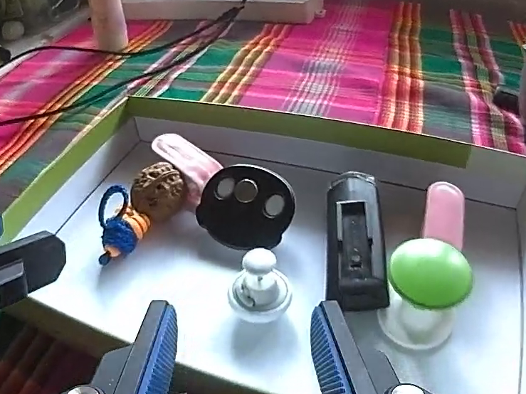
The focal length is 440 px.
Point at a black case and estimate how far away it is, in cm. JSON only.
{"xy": [357, 246], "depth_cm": 17.6}
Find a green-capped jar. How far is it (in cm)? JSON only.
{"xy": [428, 285], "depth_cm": 14.5}
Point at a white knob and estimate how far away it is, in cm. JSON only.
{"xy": [261, 289], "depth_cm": 16.6}
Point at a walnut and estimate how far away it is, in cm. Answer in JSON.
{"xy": [159, 187], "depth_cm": 21.6}
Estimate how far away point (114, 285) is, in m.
0.198
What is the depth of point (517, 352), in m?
0.148
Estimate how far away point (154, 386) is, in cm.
9.0
